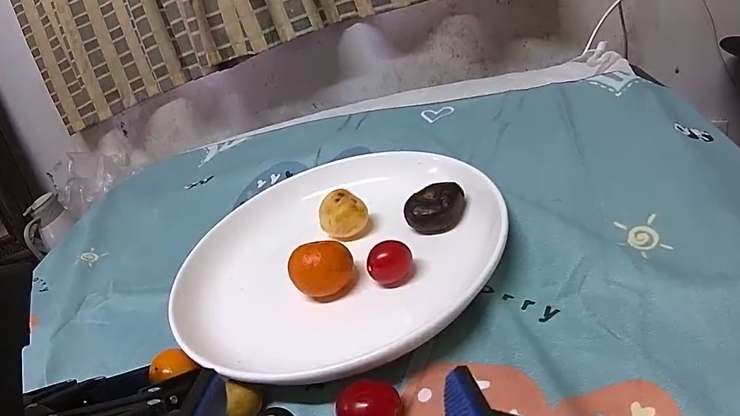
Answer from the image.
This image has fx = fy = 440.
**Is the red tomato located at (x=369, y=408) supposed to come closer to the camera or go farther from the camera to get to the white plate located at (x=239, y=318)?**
farther

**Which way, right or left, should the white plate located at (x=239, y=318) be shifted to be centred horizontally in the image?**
right

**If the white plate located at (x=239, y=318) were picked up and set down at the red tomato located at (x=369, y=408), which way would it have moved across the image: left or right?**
right

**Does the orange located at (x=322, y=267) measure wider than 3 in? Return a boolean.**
false

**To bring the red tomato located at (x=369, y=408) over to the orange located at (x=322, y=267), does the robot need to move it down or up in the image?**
up

